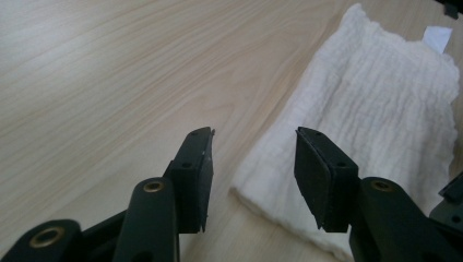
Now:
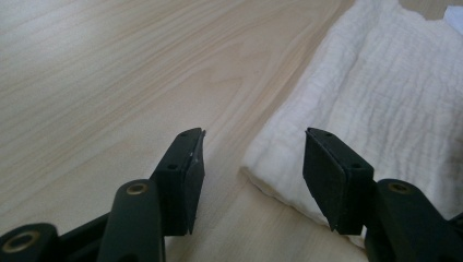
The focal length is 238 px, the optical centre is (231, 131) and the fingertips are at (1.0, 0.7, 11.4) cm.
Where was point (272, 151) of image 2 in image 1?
[259, 172]
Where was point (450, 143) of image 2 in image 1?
[430, 159]
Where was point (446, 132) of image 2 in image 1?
[425, 149]
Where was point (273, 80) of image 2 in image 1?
[262, 104]
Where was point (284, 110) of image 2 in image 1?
[271, 133]
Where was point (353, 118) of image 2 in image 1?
[337, 138]
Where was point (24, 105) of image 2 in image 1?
[29, 138]
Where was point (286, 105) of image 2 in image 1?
[273, 128]
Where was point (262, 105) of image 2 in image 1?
[252, 129]
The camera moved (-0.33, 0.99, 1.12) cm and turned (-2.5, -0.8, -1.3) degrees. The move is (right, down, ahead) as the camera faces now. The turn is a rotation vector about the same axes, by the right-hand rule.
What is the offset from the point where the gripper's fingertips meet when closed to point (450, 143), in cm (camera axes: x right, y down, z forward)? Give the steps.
In image 1: (430, 159)
Lens distortion: small
Without the rotation = (430, 159) rotated by (2.5, 0.8, 1.3) degrees = (434, 153)
Parallax in x = 434 − 450 = -16 px
Pixels from centre = 434 − 231 = 203 px
Depth = (focal length × move right − pixels from centre × move ahead) / parallax = (238 × (-0.33) − 203 × 1.12) / (-16) = (-78.54 − 227.36) / (-16) = -305.9 / (-16) = 19.1 cm
Right of the camera ≈ 17.8 cm
Down from the camera ≈ 1.0 cm
From the fingertips = (right, down, depth) − fingertips = (17.8, 1.0, 19.1) − (1.0, 0.7, 11.4) = (16.8, 0.3, 7.7) cm
Would the fingertips close on that exact spot? no
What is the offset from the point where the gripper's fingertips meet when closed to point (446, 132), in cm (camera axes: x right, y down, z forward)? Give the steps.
In image 1: (425, 149)
Lens distortion: small
Without the rotation = (425, 149) rotated by (2.5, 0.8, 1.3) degrees = (430, 143)
Parallax in x = 430 − 446 = -16 px
Pixels from centre = 430 − 231 = 199 px
Depth = (focal length × move right − pixels from centre × move ahead) / parallax = (238 × (-0.33) − 199 × 1.12) / (-16) = (-78.54 − 222.88) / (-16) = -301.42 / (-16) = 18.8 cm
Right of the camera = (x − centre x) × depth / focal length = (446 − 231) × 18.8 / 238 = 17.0 cm
Down from the camera = (y − centre y) × depth / focal length = (132 − 131) × 18.8 / 238 = 0.1 cm
From the fingertips = (right, down, depth) − fingertips = (17.0, 0.1, 18.8) − (1.0, 0.7, 11.4) = (16.0, -0.6, 7.4) cm
Would the fingertips close on that exact spot? no
